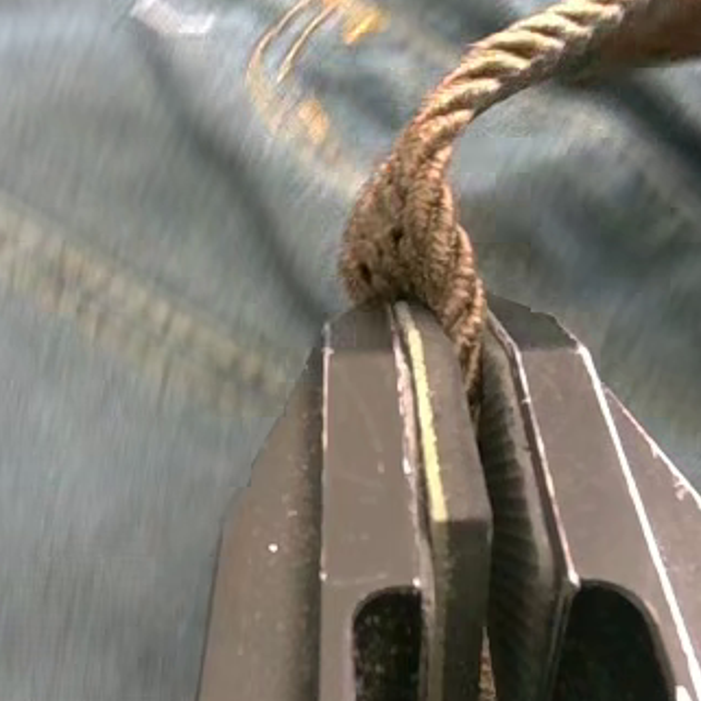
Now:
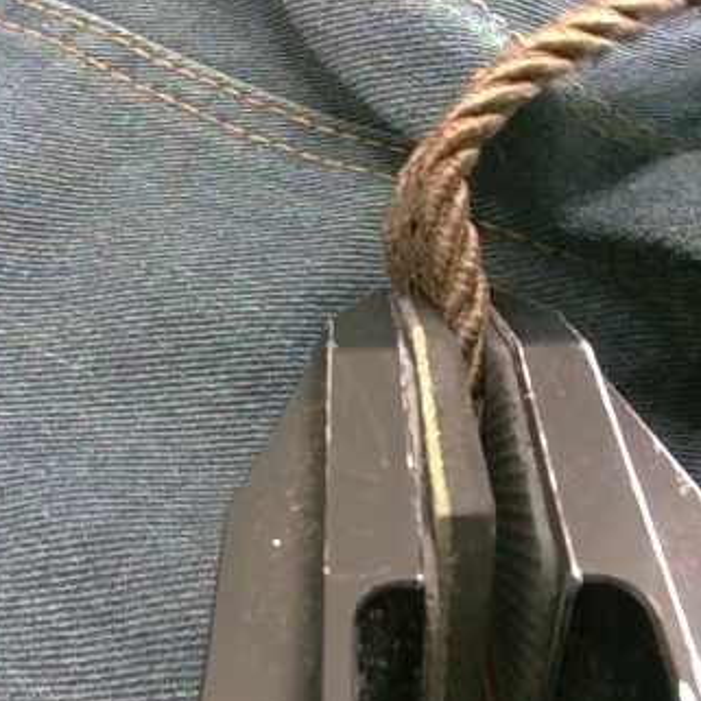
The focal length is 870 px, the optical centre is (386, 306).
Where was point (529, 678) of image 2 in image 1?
on the gripper
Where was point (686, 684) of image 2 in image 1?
on the gripper
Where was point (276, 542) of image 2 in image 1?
on the gripper
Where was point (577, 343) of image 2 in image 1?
on the gripper
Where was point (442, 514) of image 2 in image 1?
on the gripper
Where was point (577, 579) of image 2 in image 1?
on the gripper
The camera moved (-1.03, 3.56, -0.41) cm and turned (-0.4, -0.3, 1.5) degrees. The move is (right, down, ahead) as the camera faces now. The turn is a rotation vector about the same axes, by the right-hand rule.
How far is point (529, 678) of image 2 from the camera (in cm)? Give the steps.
Same point in image 1: it moves with the camera, so can't triangulate
Estimated depth: about 6.3 cm
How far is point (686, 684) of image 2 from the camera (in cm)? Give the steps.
Same point in image 1: it moves with the camera, so can't triangulate
Estimated depth: about 5.3 cm
